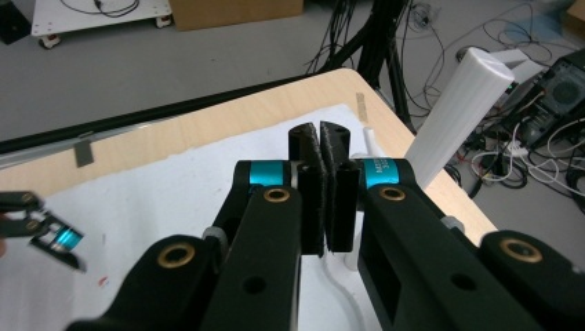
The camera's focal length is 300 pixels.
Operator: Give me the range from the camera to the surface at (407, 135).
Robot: About 1.5 feet.
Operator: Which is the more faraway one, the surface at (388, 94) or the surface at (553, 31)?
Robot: The surface at (553, 31).
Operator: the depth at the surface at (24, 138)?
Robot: About 3.8 feet.
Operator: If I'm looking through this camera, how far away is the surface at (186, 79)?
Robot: About 4.6 feet.
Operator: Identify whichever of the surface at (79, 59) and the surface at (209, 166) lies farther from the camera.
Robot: The surface at (79, 59).
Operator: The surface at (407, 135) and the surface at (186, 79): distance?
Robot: About 4.0 feet.
